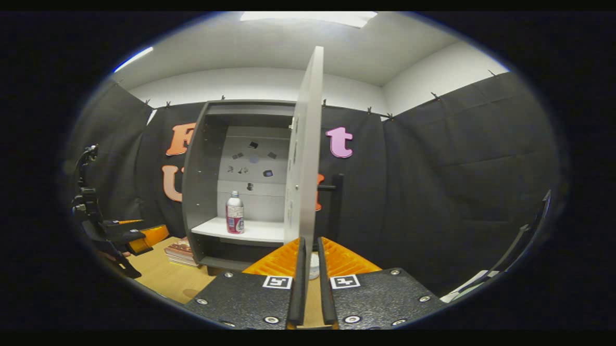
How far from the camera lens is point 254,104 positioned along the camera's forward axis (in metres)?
0.643

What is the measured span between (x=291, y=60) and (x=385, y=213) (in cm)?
196.4

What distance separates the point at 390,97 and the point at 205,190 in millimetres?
2125

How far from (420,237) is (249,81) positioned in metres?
2.158

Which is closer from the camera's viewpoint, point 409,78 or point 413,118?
point 413,118

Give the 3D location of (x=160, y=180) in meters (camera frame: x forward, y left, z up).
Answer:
(0.905, 1.082, -0.029)

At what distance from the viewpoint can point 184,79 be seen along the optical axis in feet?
4.415

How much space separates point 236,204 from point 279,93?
1473 mm

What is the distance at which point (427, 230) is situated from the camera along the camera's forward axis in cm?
72.4

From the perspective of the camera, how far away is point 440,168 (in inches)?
28.10

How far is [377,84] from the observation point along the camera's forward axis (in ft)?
6.051

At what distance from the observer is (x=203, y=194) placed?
2.141ft

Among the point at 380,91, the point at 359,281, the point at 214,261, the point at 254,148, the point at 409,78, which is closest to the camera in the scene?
the point at 359,281

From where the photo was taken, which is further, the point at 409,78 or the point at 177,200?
the point at 409,78

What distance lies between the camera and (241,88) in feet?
5.023

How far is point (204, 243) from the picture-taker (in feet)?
2.079

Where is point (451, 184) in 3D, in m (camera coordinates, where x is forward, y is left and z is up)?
(0.641, -0.726, -0.047)

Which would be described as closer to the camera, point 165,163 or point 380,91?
point 165,163

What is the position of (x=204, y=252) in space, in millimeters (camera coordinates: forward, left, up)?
(608, 486, -411)

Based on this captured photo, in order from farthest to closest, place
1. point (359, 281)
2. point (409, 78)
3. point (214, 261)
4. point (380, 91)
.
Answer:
point (380, 91) → point (409, 78) → point (214, 261) → point (359, 281)

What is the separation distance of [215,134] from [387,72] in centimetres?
200.6

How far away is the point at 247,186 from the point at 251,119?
1.282 feet

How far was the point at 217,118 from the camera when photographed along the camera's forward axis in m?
0.678
